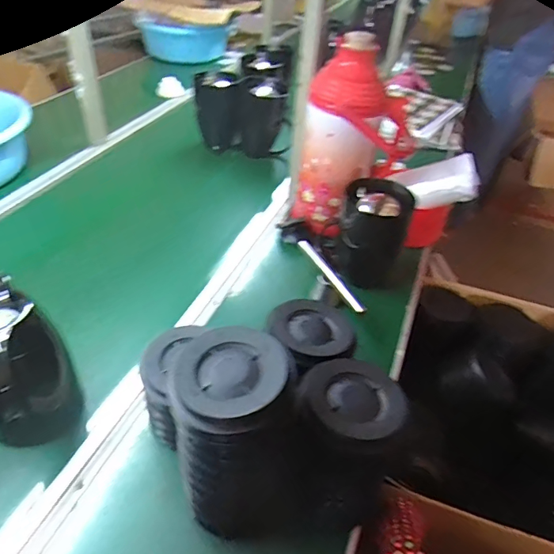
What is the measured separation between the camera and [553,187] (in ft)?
7.813

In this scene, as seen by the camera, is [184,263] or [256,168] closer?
[256,168]

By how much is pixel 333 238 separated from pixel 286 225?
5.75 inches

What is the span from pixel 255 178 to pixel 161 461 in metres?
0.912

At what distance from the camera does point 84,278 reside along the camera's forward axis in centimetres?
146.6

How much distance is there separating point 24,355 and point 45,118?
0.874m

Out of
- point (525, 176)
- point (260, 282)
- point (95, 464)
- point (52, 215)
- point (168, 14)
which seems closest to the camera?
point (95, 464)

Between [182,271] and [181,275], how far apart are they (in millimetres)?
13

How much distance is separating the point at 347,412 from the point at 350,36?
66.7cm

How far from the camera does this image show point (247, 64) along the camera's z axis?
1417mm

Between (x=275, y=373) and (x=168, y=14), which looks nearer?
(x=275, y=373)

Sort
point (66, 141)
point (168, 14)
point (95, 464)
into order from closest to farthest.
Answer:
point (95, 464) < point (66, 141) < point (168, 14)

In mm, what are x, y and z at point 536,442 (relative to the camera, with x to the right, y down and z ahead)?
(479, 307, 857)

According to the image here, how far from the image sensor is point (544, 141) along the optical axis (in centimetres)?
207.9

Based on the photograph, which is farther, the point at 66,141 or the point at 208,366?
the point at 66,141

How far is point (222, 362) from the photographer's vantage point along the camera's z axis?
46.0cm

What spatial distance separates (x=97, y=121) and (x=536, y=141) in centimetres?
190.4

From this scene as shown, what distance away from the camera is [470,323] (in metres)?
0.966

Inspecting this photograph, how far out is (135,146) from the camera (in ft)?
4.496

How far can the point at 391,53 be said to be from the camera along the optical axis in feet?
6.795

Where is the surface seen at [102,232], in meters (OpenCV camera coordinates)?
(-0.544, -0.139, 1.445)

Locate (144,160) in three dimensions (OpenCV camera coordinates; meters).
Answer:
(-0.396, -0.349, 1.384)

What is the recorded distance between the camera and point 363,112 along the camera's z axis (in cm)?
84.3
